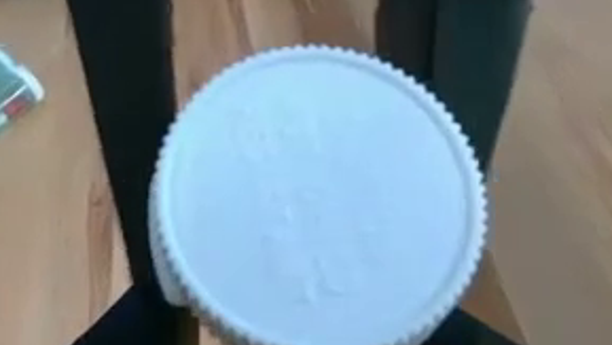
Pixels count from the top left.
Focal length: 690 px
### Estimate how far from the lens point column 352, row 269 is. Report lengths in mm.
67 mm.

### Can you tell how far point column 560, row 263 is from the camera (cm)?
31.7 cm.

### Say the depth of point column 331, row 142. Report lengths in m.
0.071 m.

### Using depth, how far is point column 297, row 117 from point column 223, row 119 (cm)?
0.8 cm.

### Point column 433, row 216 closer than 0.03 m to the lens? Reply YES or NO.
NO.

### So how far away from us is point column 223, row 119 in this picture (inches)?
2.8 in.

